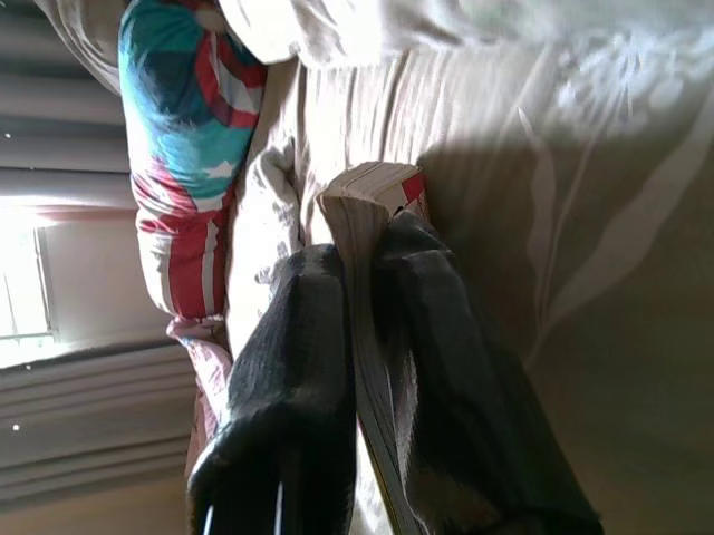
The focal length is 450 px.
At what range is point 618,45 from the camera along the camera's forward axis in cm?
13.4

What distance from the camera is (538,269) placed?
0.538 feet

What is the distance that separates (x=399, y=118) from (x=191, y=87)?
1.207ft

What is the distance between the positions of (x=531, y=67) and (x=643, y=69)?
0.046 m

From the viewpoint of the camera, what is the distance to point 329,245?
8.9 cm

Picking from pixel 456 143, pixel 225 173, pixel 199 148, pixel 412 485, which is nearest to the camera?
pixel 412 485

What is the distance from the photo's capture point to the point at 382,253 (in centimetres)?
8.3

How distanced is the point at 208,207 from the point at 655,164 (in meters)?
0.801

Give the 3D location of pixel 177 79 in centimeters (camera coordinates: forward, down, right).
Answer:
(53.0, -21.6, -21.1)

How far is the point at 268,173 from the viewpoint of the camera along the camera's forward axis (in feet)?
1.725

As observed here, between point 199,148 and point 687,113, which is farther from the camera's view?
point 199,148

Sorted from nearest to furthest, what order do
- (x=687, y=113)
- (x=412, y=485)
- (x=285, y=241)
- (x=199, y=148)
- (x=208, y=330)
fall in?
(x=412, y=485), (x=687, y=113), (x=285, y=241), (x=199, y=148), (x=208, y=330)

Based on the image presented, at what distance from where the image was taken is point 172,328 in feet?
3.459

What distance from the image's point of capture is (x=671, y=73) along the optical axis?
0.395ft

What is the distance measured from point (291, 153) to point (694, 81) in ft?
1.427

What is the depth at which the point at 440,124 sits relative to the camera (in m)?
0.231

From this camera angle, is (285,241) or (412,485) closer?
(412,485)

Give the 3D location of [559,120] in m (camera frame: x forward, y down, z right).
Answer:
(0.158, -0.050, 0.073)

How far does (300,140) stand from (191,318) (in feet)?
2.376

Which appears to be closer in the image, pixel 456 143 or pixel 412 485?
pixel 412 485

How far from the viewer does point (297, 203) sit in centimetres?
50.3

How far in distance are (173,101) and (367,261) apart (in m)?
0.546

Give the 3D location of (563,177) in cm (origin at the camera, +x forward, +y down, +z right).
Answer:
(15.5, -2.9, 7.4)
